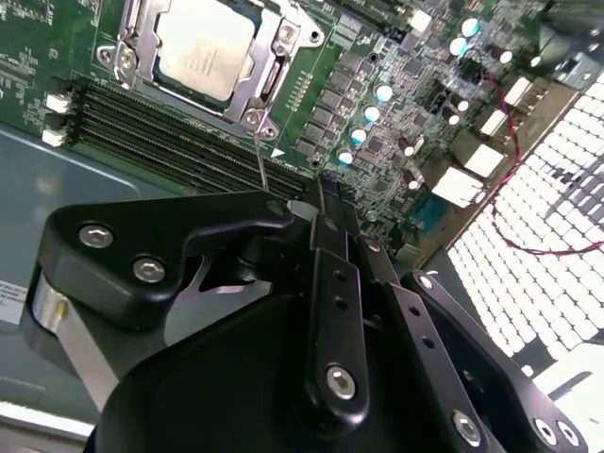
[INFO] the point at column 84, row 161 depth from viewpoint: 22.1cm
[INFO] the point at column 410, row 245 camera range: 22.6cm
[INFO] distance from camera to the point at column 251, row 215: 10.4cm
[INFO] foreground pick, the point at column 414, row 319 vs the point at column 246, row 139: the point at column 414, row 319
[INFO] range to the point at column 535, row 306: 14.6cm
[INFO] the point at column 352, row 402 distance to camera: 6.0cm
